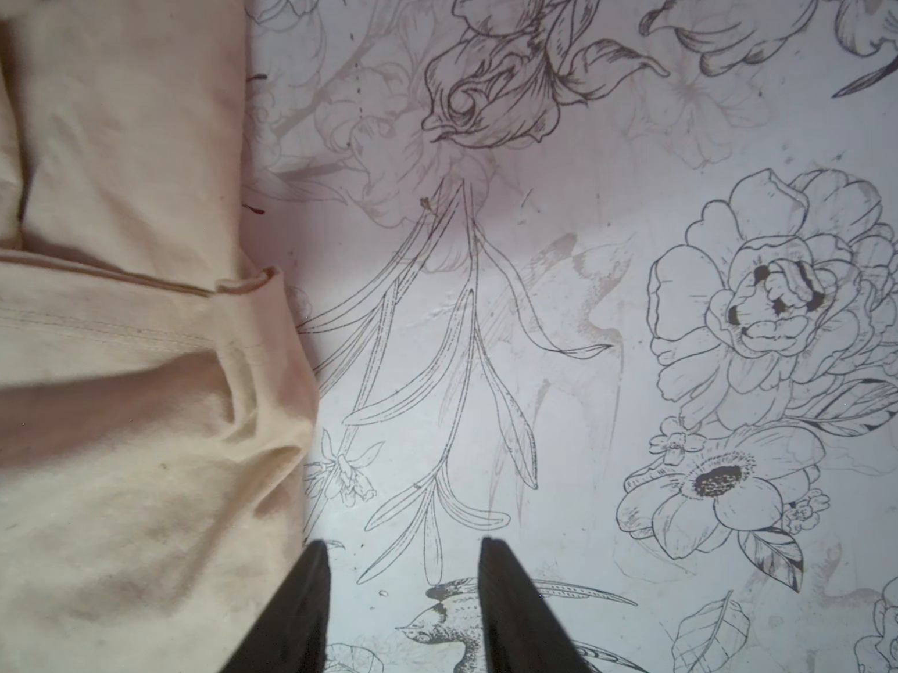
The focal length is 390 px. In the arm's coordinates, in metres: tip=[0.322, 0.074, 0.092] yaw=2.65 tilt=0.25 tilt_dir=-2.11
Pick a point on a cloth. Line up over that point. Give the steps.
Cloth: at (89, 388)
Where the gripper would land: (408, 419)
Error right in the image ≈ -0.121 m
Error up in the image ≈ 0.022 m
Image right, in the arm's axes = (cos(yaw), sin(yaw)) = (cos(2.65), sin(2.65)) = (-0.882, 0.472)
Image up, in the arm's axes = (-sin(yaw), cos(yaw)) = (-0.472, -0.882)
Move = error right × image right + error up × image up = -0.121 × (-0.882, 0.472) + 0.022 × (-0.472, -0.882) = (0.096, -0.077) m
Goal = tip + move = (0.322, 0.074) + (0.096, -0.077) = (0.418, -0.003) m
Length of the move = √(0.096² + (-0.077)²) = 0.123 m
Lined up before the move (within 0.02 m)? 0.123 ≥ 0.02, so no
